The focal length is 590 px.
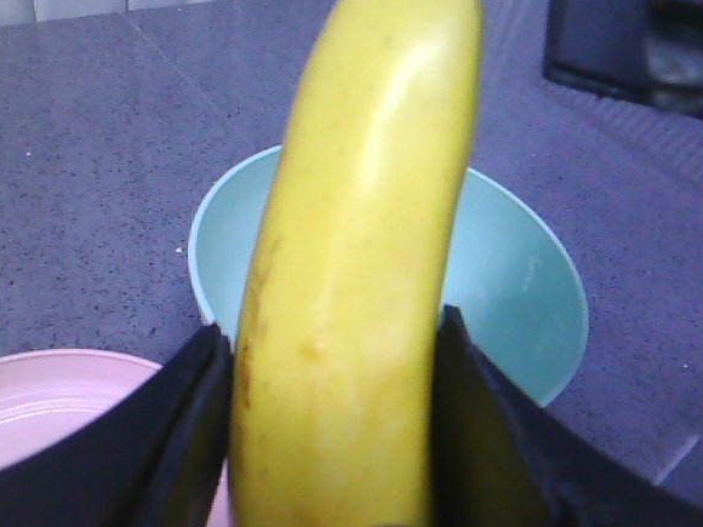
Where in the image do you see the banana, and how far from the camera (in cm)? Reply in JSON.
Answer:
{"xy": [355, 292], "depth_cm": 10.1}

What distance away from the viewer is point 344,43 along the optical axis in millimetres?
110

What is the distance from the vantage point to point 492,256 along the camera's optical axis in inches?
14.19

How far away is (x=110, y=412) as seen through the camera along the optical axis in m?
0.085

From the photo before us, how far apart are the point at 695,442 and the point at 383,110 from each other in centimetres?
36.7

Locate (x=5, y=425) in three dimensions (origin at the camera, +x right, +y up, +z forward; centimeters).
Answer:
(-16.6, -7.8, 28.9)

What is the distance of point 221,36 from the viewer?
62.3cm

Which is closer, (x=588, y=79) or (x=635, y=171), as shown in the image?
(x=588, y=79)

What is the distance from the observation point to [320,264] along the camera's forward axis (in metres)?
0.101

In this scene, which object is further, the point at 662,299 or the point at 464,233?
the point at 662,299

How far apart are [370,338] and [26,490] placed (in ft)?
0.177

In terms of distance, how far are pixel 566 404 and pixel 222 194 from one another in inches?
9.64

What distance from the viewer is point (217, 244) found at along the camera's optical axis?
0.995 ft

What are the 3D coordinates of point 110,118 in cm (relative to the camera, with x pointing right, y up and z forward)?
(-19.9, 12.0, 48.8)

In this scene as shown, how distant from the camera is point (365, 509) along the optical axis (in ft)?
0.328

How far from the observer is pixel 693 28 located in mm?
127

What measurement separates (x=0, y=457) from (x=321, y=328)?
25.4 centimetres

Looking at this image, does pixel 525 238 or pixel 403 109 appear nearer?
pixel 403 109
